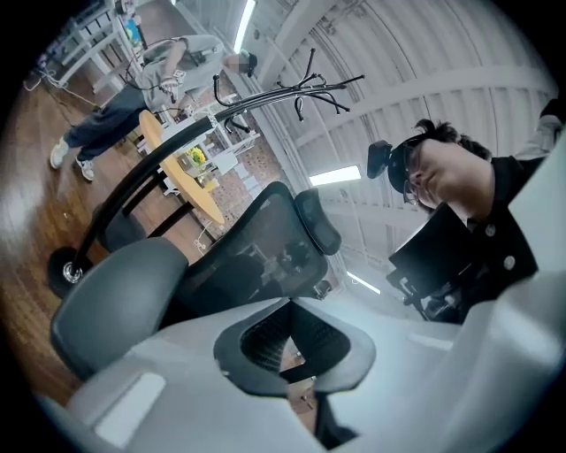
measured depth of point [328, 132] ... 68.9 in
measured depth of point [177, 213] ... 28.9 in
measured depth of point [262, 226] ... 16.6 in
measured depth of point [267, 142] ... 88.8 in
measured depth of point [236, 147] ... 67.8 in
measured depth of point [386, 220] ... 75.0 in
